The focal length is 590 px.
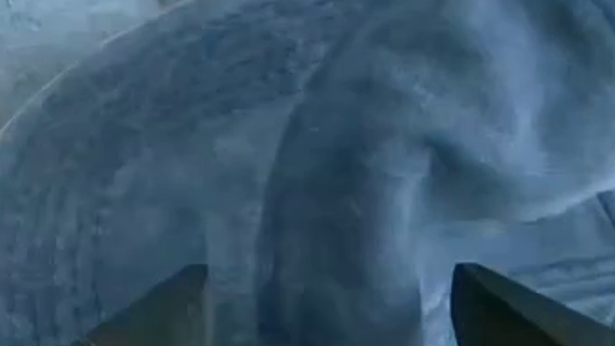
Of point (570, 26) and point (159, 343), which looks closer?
point (159, 343)

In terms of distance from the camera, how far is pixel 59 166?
4.79 inches

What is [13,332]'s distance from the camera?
0.405ft

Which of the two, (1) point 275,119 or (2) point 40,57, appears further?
(2) point 40,57

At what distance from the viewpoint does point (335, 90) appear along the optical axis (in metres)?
0.11

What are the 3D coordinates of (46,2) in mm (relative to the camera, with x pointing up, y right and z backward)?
(46, -70, -155)

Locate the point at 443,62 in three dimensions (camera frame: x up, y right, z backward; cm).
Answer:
(1.9, 2.3, -10.4)

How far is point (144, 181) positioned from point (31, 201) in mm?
26

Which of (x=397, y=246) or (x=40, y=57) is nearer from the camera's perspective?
(x=397, y=246)

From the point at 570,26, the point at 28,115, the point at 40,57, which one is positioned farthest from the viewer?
the point at 40,57

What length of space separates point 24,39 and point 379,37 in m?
0.10

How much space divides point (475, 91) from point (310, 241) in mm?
40

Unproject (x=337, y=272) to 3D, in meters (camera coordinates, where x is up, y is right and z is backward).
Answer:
(-0.018, 0.005, -0.108)

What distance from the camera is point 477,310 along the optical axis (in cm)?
9.4

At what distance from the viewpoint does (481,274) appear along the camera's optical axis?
3.95 inches

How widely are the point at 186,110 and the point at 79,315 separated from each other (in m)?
0.05

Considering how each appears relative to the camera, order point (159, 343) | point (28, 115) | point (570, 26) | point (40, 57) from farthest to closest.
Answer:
point (40, 57), point (28, 115), point (570, 26), point (159, 343)

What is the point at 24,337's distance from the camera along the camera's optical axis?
12.3 cm

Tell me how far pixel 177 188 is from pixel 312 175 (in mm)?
29

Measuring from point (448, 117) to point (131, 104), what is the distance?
0.205ft

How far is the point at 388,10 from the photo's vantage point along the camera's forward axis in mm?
109

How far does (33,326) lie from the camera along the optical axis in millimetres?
123

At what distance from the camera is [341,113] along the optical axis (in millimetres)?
108
